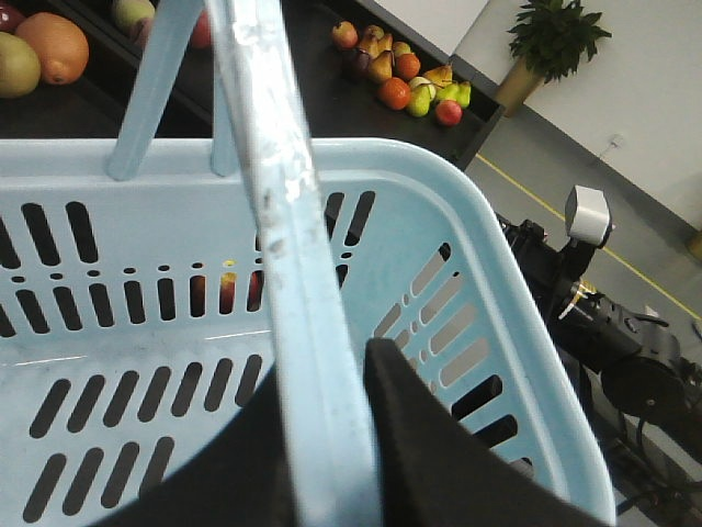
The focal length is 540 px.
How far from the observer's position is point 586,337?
17.43 inches

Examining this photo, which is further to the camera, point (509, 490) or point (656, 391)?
point (656, 391)

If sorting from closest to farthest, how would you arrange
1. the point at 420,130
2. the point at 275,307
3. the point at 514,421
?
the point at 275,307, the point at 514,421, the point at 420,130

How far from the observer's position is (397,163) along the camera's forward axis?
0.26m

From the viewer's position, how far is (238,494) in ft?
0.21

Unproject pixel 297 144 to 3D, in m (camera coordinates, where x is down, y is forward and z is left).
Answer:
(-0.018, 0.105, 0.007)

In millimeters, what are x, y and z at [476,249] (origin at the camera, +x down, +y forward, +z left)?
(5, 247, -65)

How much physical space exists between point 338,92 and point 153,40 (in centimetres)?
124.5

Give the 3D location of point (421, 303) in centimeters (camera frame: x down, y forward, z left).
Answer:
(3.5, 29.3, -4.8)

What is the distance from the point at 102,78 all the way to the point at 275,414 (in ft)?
2.86

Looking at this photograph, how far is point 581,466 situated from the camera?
19.1 centimetres

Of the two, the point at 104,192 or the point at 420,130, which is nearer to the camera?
the point at 104,192

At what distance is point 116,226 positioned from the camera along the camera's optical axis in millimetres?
256

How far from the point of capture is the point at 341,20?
1.92 metres

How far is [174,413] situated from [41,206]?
0.471 feet

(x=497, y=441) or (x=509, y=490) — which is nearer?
(x=509, y=490)

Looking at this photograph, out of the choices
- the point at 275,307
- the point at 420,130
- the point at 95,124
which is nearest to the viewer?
the point at 275,307

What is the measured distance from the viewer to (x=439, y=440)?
0.08 metres

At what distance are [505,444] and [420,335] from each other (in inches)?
2.95

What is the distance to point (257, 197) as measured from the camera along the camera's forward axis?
100 millimetres

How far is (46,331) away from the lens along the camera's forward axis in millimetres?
316

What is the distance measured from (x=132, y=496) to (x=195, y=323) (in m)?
0.10

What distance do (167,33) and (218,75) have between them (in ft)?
0.28
